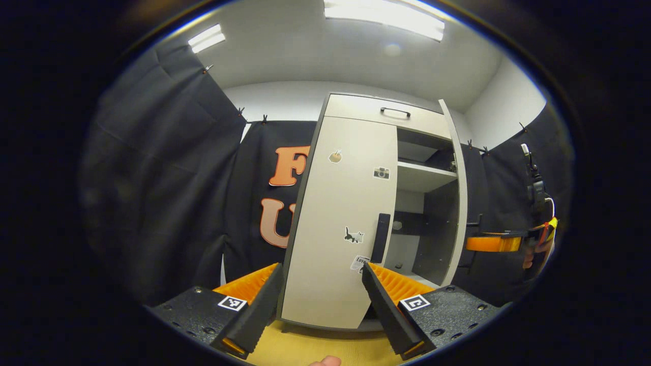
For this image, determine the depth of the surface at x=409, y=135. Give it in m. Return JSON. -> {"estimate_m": 0.522}
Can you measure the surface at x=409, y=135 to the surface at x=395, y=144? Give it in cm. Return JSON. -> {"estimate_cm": 11.7}
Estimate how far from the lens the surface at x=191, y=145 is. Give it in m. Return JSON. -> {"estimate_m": 0.607}
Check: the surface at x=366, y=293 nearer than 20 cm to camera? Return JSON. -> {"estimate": false}
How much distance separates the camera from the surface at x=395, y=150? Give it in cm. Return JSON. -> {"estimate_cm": 46.5}
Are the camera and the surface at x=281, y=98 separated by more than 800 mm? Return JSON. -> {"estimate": true}
